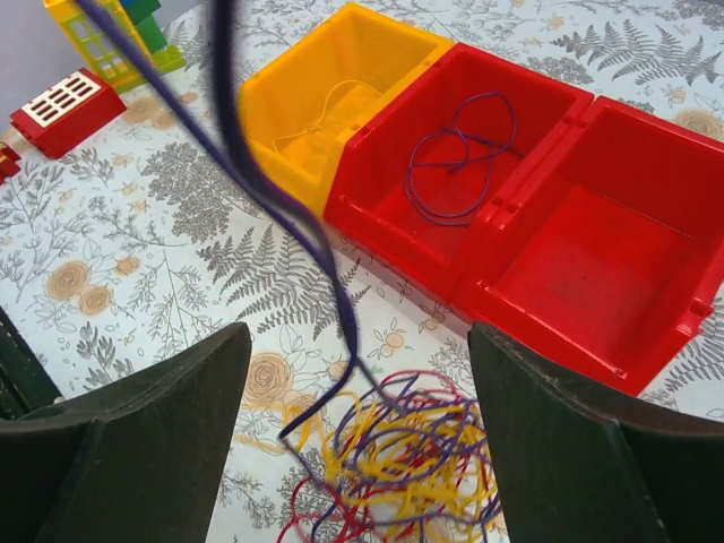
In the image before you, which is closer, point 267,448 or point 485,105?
point 267,448

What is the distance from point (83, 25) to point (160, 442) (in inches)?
21.30

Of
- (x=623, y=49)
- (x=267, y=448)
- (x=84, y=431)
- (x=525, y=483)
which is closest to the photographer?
(x=84, y=431)

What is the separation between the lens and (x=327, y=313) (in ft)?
1.12

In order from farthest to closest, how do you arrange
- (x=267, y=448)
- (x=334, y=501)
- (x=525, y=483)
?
(x=267, y=448)
(x=334, y=501)
(x=525, y=483)

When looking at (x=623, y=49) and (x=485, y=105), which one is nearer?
(x=485, y=105)

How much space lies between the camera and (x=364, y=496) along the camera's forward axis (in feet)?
0.91

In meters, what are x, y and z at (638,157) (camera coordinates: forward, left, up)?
(0.315, -0.198, 0.085)

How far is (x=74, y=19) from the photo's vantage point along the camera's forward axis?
1.470ft

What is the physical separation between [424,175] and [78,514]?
36.4 centimetres

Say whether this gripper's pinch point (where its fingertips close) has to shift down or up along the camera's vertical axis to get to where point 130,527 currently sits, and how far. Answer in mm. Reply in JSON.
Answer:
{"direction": "down", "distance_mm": 23}

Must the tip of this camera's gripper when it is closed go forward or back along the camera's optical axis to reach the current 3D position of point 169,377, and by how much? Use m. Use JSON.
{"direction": "back", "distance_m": 0.055}

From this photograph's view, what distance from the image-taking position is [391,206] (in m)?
0.38

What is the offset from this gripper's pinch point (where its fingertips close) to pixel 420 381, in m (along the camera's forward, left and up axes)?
(0.159, -0.041, -0.054)

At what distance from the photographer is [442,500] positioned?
27.0 cm

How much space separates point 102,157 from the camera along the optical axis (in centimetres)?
46.9

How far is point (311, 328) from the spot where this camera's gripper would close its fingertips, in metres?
0.19

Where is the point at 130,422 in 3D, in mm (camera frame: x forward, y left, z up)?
(73, 38, -24)

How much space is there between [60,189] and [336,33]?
32.1cm

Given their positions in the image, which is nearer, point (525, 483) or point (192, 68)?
point (525, 483)

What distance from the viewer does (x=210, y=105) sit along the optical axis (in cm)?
48.8

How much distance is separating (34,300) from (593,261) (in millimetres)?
466

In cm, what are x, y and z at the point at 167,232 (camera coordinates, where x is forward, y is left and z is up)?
(40.4, 17.8, 4.0)

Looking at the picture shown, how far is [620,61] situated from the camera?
0.44 metres

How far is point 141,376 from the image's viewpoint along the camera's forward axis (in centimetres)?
9.6

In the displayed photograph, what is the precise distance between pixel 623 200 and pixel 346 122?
0.849 ft

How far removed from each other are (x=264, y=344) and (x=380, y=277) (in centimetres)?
10.4
